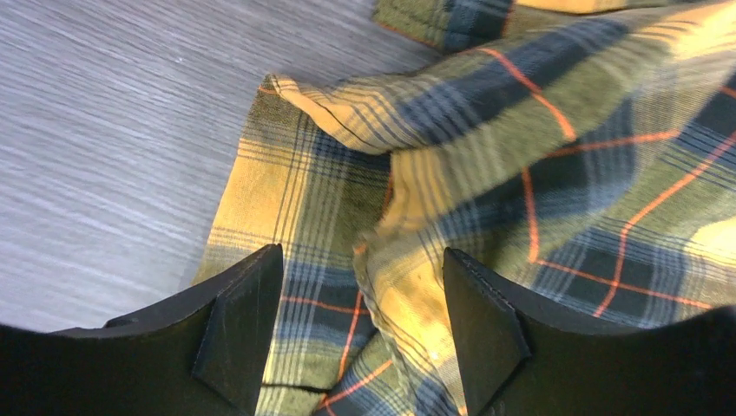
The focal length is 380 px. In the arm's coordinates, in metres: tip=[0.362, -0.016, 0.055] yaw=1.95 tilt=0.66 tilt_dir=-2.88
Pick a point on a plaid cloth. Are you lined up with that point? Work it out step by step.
Plaid cloth: at (537, 155)
Going straight down, the gripper lands at: (357, 238)
Gap right in the image ~ 0.053 m
Gap up in the image ~ 0.041 m
Image right, in the arm's axes = (cos(yaw), sin(yaw)) = (cos(1.95), sin(1.95)) = (-0.370, 0.929)
Image up, in the arm's axes = (-sin(yaw), cos(yaw)) = (-0.929, -0.370)
Move = gap right * image right + gap up * image up = 0.053 * (-0.370, 0.929) + 0.041 * (-0.929, -0.370) = (-0.058, 0.034) m
Target = tip + move = (0.362, -0.016) + (-0.058, 0.034) = (0.304, 0.018) m
Length of the move = sqrt((-0.058)**2 + 0.034**2) = 0.067 m
Lined up (within 0.02 m)? 0.067 >= 0.02, so no
